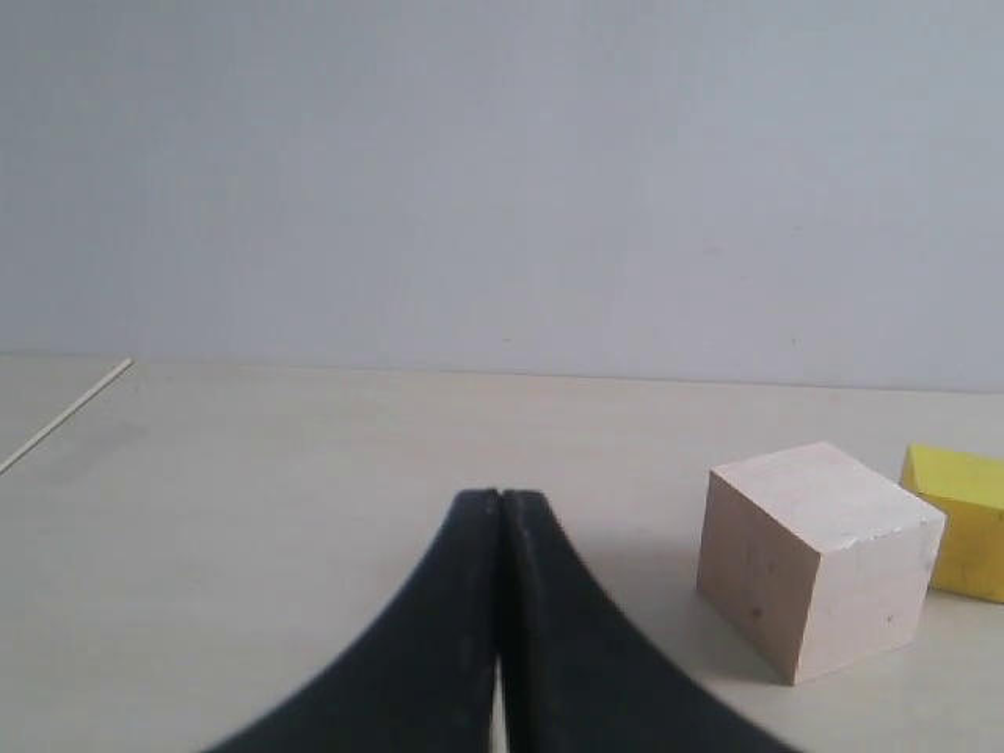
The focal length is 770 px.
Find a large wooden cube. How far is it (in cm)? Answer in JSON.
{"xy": [814, 557], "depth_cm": 35.4}
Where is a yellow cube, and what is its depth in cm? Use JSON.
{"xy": [962, 516], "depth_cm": 43.2}
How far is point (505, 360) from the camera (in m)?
0.708
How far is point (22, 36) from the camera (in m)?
0.624
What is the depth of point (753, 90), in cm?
61.3
